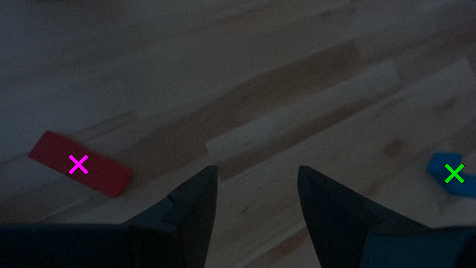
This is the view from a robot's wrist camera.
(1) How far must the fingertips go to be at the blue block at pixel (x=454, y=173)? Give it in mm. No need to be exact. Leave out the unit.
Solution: 333
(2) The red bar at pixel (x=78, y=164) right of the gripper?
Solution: nope
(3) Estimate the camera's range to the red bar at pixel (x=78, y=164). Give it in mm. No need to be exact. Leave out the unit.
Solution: 198
